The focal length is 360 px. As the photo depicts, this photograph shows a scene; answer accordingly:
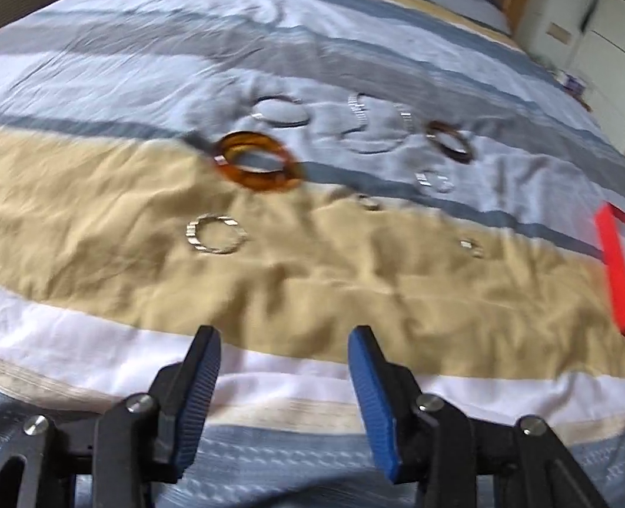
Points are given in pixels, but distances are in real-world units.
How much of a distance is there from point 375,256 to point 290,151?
5.56 inches

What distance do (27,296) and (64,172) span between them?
0.413 ft

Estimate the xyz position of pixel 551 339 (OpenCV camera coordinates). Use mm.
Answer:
(214, 78, 265)

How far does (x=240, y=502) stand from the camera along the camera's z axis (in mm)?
143

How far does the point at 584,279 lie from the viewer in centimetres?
34.3

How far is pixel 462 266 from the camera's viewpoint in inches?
12.18

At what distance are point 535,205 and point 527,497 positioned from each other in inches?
17.64

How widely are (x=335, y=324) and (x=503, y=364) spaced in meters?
0.14

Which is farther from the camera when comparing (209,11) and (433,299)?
(209,11)

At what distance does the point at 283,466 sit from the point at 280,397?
0.136 feet

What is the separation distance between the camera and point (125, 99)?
1.108 feet

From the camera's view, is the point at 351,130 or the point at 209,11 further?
the point at 209,11

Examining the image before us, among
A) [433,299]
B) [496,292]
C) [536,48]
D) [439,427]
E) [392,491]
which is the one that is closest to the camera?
[439,427]

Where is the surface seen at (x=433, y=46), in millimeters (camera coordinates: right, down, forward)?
(314, -515, 765)

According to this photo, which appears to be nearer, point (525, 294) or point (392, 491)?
point (392, 491)

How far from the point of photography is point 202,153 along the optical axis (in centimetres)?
30.7

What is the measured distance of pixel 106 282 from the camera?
0.22m

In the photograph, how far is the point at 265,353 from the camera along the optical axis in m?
0.22

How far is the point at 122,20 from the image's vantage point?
1.682 ft

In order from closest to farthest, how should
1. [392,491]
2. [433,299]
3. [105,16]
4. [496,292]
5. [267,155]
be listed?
[392,491], [433,299], [496,292], [267,155], [105,16]

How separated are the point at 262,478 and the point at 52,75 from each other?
1.701ft

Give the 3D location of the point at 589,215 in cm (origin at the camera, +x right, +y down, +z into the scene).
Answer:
(43.2, -5.3, 43.8)

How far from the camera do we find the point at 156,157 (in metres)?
0.29
